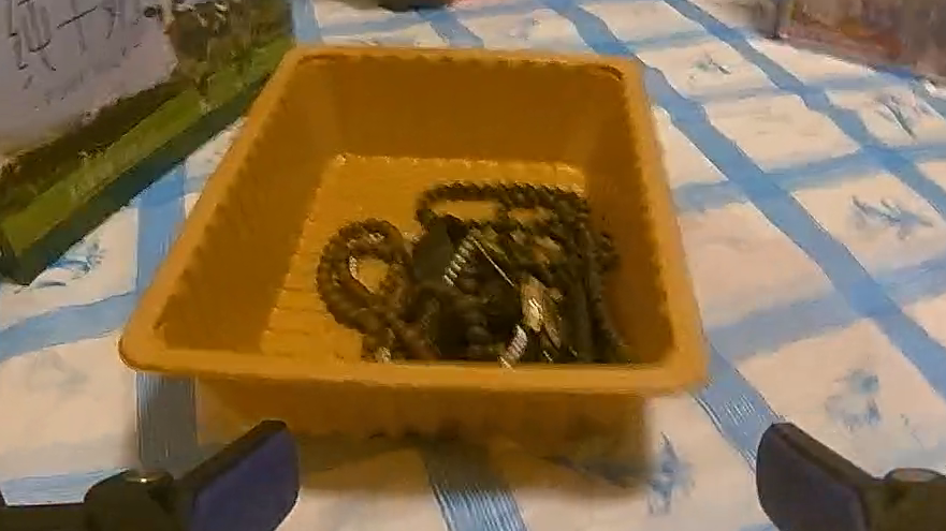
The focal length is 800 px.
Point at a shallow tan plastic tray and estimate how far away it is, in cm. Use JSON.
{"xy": [227, 245], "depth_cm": 34.1}
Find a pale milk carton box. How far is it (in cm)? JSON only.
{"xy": [87, 8], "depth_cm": 37.7}
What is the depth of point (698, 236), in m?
0.436
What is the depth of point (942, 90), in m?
0.620
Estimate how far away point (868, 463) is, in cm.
30.6
